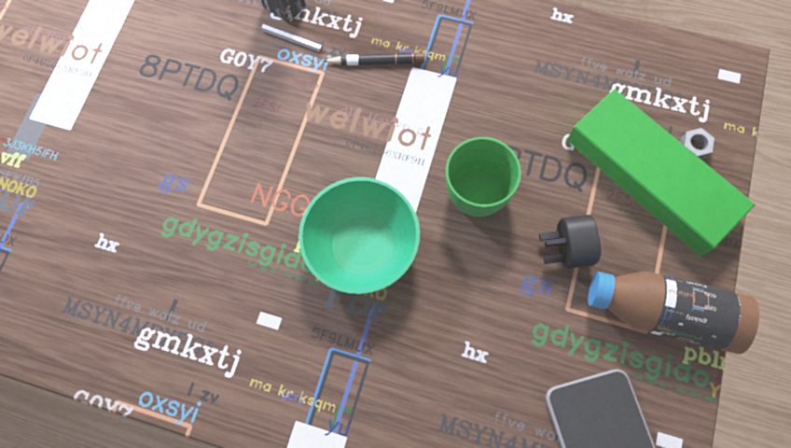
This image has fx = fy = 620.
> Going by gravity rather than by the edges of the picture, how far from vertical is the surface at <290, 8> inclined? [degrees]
0
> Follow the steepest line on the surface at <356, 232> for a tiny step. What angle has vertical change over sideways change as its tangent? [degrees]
0
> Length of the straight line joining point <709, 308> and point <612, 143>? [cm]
17
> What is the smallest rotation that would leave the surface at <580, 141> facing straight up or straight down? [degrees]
90
